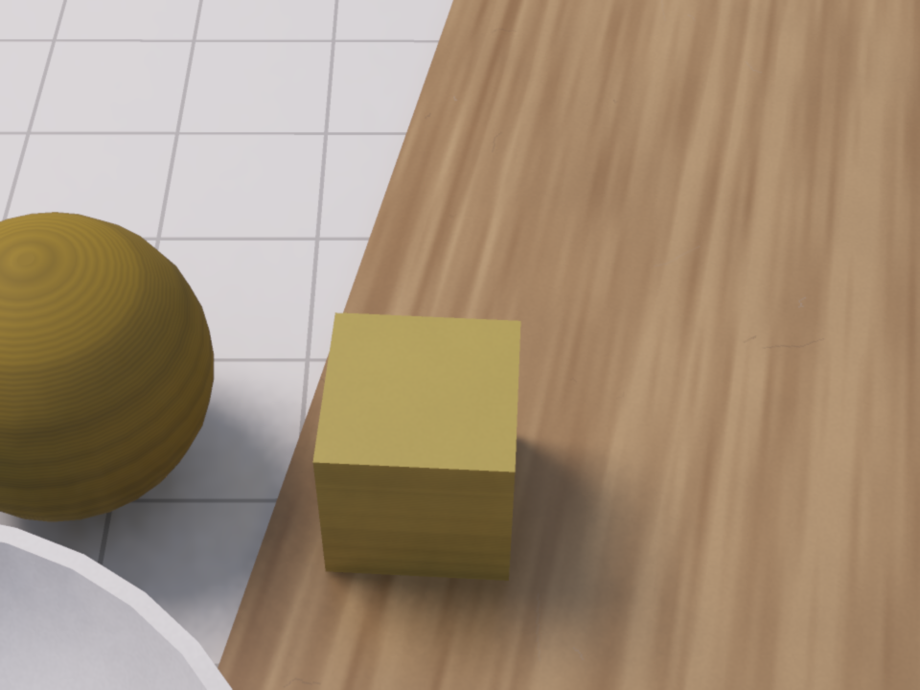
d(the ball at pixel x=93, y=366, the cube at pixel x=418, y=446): 5.6 cm
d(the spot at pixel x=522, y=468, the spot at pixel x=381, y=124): 11.0 cm
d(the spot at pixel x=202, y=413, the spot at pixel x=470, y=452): 5.3 cm
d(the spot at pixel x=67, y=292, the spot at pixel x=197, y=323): 2.7 cm
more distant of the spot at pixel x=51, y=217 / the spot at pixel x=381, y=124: the spot at pixel x=381, y=124
